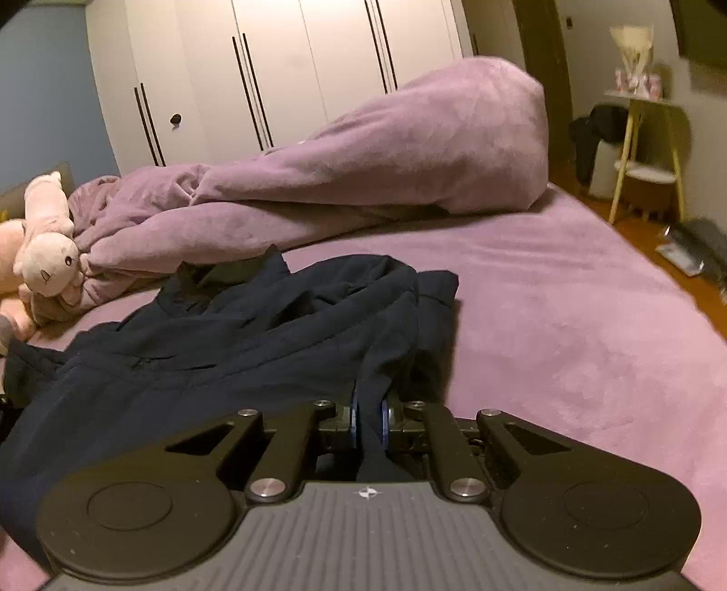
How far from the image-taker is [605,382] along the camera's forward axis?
0.20 metres

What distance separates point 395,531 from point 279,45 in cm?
222.6

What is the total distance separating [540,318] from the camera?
279 mm

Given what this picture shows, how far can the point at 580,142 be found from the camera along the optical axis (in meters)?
1.63

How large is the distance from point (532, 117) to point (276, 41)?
1.85 metres

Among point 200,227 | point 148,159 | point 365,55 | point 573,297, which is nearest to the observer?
point 573,297

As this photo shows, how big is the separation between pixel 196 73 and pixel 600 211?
259.0cm

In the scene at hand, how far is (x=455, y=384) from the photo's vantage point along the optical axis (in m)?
0.25

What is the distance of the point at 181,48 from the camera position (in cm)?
144.6

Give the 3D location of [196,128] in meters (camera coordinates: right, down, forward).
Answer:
(-1.126, -1.176, 1.797)

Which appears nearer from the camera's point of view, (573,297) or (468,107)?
(573,297)

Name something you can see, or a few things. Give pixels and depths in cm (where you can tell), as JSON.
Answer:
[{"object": "dark garment", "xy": [236, 345]}, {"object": "purple bed", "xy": [567, 310], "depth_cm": 27.7}, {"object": "side table", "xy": [648, 174]}]

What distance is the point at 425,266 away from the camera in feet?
1.32

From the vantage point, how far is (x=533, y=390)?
0.22 m

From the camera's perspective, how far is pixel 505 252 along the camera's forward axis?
0.38 m

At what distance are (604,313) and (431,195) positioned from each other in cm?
30.4

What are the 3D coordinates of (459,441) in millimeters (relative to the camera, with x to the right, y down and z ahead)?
(22, 32, 74)

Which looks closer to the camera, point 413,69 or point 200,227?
point 200,227
